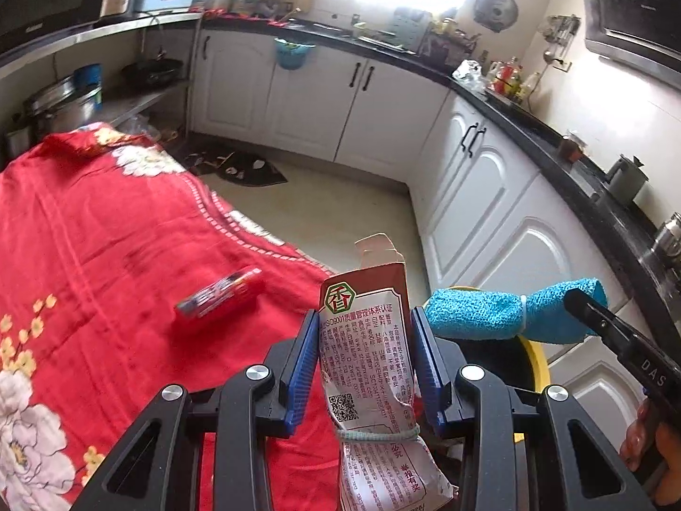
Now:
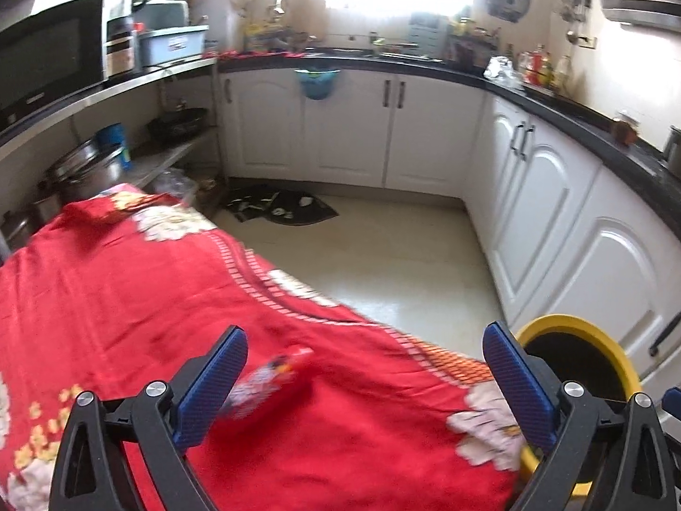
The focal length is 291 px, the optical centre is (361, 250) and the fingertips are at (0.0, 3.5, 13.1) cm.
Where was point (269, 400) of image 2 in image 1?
[225, 304]
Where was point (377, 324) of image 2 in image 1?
[315, 262]
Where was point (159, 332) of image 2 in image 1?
[134, 249]
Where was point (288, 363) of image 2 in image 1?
[243, 277]
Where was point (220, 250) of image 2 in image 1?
[190, 188]
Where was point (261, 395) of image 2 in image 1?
[218, 299]
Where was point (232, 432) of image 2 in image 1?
[193, 330]
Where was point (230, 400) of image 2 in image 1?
[194, 301]
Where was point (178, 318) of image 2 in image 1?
[151, 239]
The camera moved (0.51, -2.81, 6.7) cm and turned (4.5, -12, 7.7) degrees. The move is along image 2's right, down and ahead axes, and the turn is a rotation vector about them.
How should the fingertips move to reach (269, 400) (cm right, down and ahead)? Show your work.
Match in image 1: (225, 304)
Lens distortion: too large to triangulate
Estimated depth ≈ 18.0 cm
Right of the camera ≈ -6.5 cm
Down from the camera ≈ 10.7 cm
Offset = (right, down, depth) − fingertips = (-6.5, 10.7, 18.0) − (0.0, 3.5, 13.1) = (-6.5, 7.2, 4.9) cm
Is that point where the fingertips would close? no
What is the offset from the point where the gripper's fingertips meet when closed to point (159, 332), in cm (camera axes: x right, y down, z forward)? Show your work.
Match in image 1: (134, 249)
Lens distortion: too large to triangulate
Estimated depth ≈ 21.8 cm
Right of the camera ≈ -19.0 cm
Down from the camera ≈ 7.7 cm
Offset = (right, down, depth) − fingertips = (-19.0, 7.7, 21.8) − (0.0, 3.5, 13.1) = (-19.0, 4.2, 8.7) cm
Is that point where the fingertips would close? no
